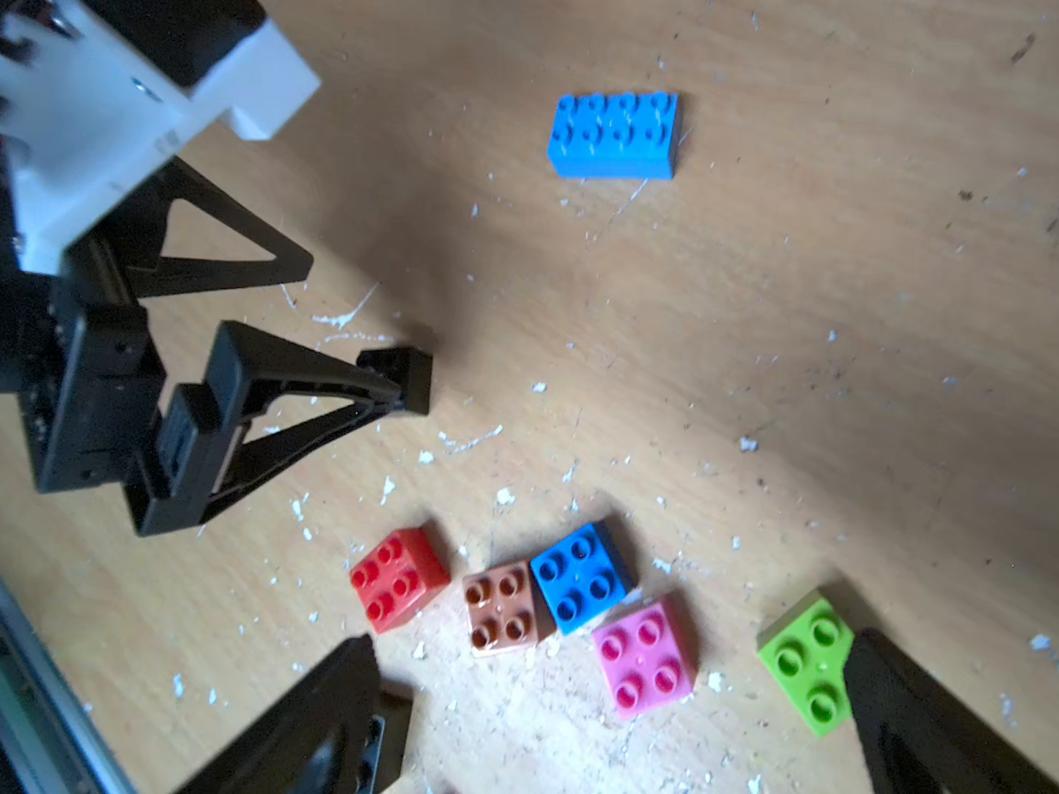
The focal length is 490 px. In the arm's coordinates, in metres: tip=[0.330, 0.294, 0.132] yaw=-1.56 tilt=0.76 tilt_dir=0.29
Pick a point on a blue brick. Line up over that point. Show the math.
Blue brick: pixel (612, 135)
Where the gripper would land: (675, 583)
Error right in the picture ≈ -0.021 m
Error up in the picture ≈ 0.193 m
Picture right, in the arm's axes = (cos(yaw), sin(yaw)) = (cos(-1.56), sin(-1.56)) = (0.011, -1.000)
Picture up, in the arm's axes = (-sin(yaw), cos(yaw)) = (1.000, 0.011)
Move = error right × picture right + error up × picture up = -0.021 × (0.011, -1.000) + 0.193 × (1.000, 0.011) = (0.193, 0.023) m
Goal = tip + move = (0.330, 0.294) + (0.193, 0.023) = (0.523, 0.317) m
Distance to move = √(0.193² + 0.023²) = 0.194 m
Lined up before the move (within 0.02 m)? 0.194 ≥ 0.02, so no
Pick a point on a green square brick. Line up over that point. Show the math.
Green square brick: pixel (802, 647)
Where the gripper would land: (675, 583)
Error right in the picture ≈ 0.048 m
Error up in the picture ≈ -0.018 m
Picture right, in the arm's axes = (cos(yaw), sin(yaw)) = (cos(-1.56), sin(-1.56)) = (0.011, -1.000)
Picture up, in the arm's axes = (-sin(yaw), cos(yaw)) = (1.000, 0.011)
Move = error right × picture right + error up × picture up = 0.048 × (0.011, -1.000) + (-0.018) × (1.000, 0.011) = (-0.017, -0.048) m
Goal = tip + move = (0.330, 0.294) + (-0.017, -0.048) = (0.313, 0.246) m
Distance to move = √((-0.017)² + (-0.048)²) = 0.051 m
Lined up before the move (within 0.02 m)? 0.051 ≥ 0.02, so no
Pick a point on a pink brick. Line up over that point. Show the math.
Pink brick: pixel (651, 674)
Where the gripper would land: (675, 583)
Error right in the picture ≈ -0.008 m
Error up in the picture ≈ -0.030 m
Picture right, in the arm's axes = (cos(yaw), sin(yaw)) = (cos(-1.56), sin(-1.56)) = (0.011, -1.000)
Picture up, in the arm's axes = (-sin(yaw), cos(yaw)) = (1.000, 0.011)
Move = error right × picture right + error up × picture up = -0.008 × (0.011, -1.000) + (-0.030) × (1.000, 0.011) = (-0.030, 0.008) m
Goal = tip + move = (0.330, 0.294) + (-0.030, 0.008) = (0.300, 0.302) m
Distance to move = √((-0.030)² + 0.008²) = 0.031 m
Lined up before the move (within 0.02 m)? 0.031 ≥ 0.02, so no
